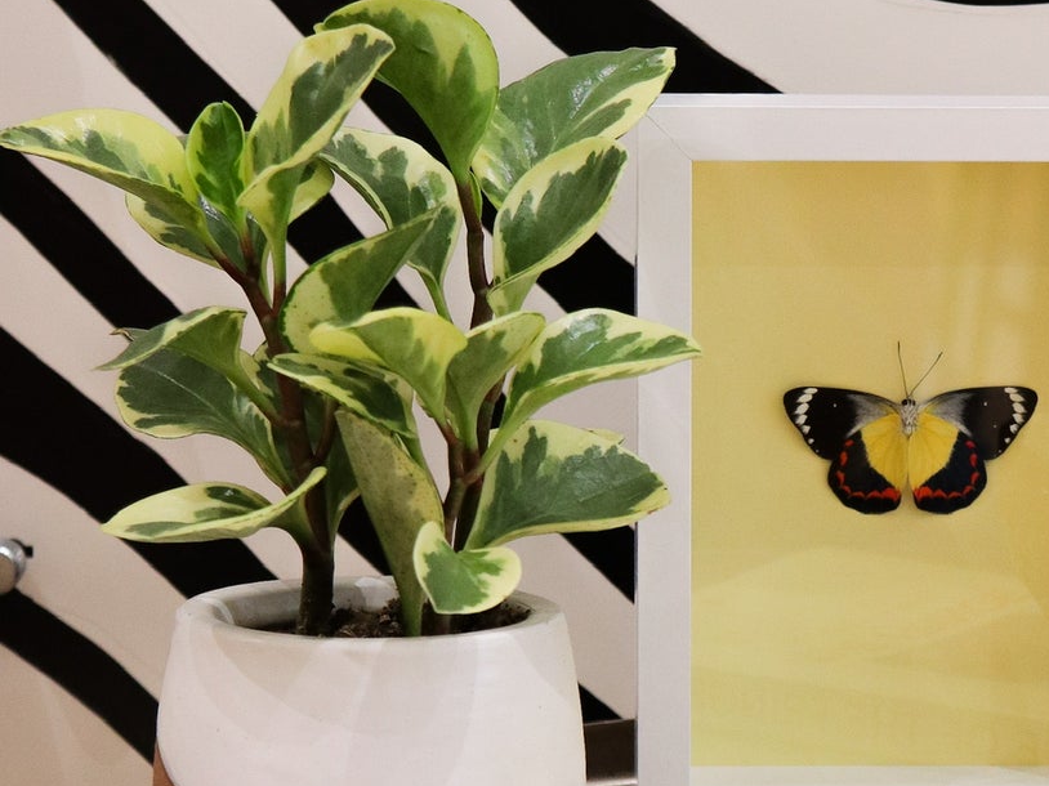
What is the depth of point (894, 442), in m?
1.493
